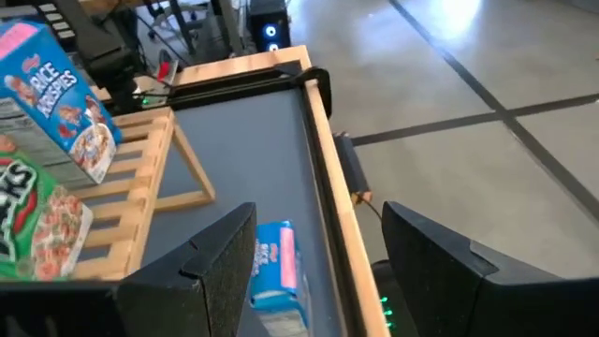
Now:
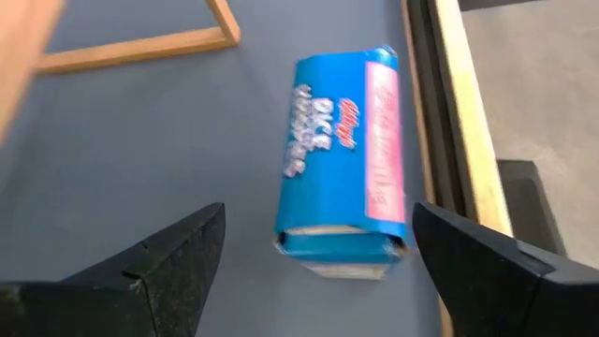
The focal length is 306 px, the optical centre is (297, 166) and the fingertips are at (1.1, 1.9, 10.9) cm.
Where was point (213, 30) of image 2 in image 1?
[199, 192]
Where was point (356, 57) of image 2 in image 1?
[276, 225]
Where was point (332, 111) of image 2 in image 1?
[268, 248]
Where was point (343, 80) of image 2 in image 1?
[272, 236]
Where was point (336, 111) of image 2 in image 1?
[269, 248]
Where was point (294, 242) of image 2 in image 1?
[257, 302]
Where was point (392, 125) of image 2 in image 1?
[291, 253]
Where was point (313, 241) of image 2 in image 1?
[264, 300]
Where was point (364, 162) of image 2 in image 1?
[280, 267]
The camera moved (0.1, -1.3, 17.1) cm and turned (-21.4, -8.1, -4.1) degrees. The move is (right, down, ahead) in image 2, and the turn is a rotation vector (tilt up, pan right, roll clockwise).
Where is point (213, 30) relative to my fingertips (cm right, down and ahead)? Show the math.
Same point in image 1: (199, 192)
Lens distortion: small
With the camera's turn undone = (199, 192) rotated by (21.4, 8.1, 4.1) degrees = (245, 70)
Disparity in y = 70 - 30 = 40 px
Pixels from centre = 70 - 166 = -96 px
Depth = (focal length * move down - pixels from centre * move ahead) / disparity = (306 * (-1.3) - (-96) * 17.1) / 40 = (-397.8 - (-1641.6)) / 40 = 1243.8 / 40 = 31.1 cm
Right of the camera: about -8.5 cm
Down from the camera: about -14.0 cm
Offset = (right, down, depth) - fingertips = (-8.5, -14.0, 31.1) - (1.1, 1.9, 10.9) = (-9.6, -15.9, 20.2) cm
Is that point where the fingertips would close? no
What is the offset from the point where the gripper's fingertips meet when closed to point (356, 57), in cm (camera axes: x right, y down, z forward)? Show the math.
Same point in image 1: (276, 225)
Lens distortion: small
With the camera's turn undone = (276, 225) rotated by (21.4, 8.1, 4.1) degrees = (320, 109)
Disparity in y = 109 - 57 = 52 px
Pixels from centre = 109 - 166 = -57 px
Depth = (focal length * move down - pixels from centre * move ahead) / disparity = (306 * (-1.3) - (-57) * 17.1) / 52 = (-397.8 - (-974.7)) / 52 = 576.9 / 52 = 11.1 cm
Right of the camera = (x - centre x) * depth / focal length = (356 - 297) * 11.1 / 306 = 2.1 cm
Down from the camera = (y - centre y) * depth / focal length = (57 - 166) * 11.1 / 306 = -4.0 cm
Offset = (right, down, depth) - fingertips = (2.1, -4.0, 11.1) - (1.1, 1.9, 10.9) = (1.0, -5.9, 0.2) cm
Is that point where the fingertips would close? no
